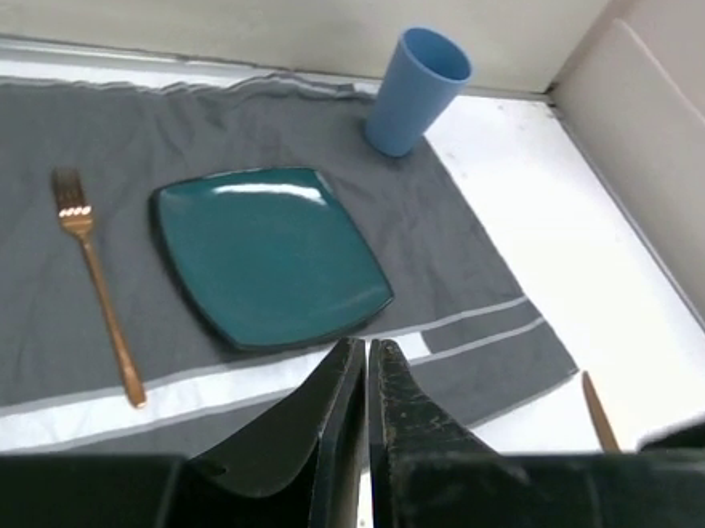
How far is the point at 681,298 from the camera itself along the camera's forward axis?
0.818 m

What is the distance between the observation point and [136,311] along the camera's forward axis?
0.483 metres

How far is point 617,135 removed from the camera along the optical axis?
37.19 inches

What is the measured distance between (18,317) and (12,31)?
1.062ft

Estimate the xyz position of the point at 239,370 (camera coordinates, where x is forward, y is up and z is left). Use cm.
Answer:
(49.0, -8.3, 8.7)

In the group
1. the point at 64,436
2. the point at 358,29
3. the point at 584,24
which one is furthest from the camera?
the point at 584,24

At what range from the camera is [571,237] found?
2.587ft

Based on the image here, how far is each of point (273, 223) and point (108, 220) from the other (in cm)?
13.8

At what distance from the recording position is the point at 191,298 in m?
0.505

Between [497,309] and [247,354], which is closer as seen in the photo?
[247,354]

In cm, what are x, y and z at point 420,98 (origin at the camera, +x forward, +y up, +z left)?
(66.0, 17.4, -7.2)

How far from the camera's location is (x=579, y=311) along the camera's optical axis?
0.707 m

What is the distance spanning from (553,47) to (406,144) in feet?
1.268

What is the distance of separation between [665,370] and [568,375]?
0.167 metres

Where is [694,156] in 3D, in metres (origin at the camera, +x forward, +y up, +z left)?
(0.846, 0.151, -0.476)

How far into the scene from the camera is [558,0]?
867 millimetres

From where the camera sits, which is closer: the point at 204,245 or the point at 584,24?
the point at 204,245

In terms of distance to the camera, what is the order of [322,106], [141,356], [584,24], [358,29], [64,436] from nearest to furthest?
[64,436], [141,356], [322,106], [358,29], [584,24]

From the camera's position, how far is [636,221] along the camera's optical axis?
36.33 inches

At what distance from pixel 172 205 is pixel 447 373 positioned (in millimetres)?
285

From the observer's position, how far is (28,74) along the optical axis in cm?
59.3

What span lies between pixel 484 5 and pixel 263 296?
0.532 metres

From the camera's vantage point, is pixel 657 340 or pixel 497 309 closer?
pixel 497 309
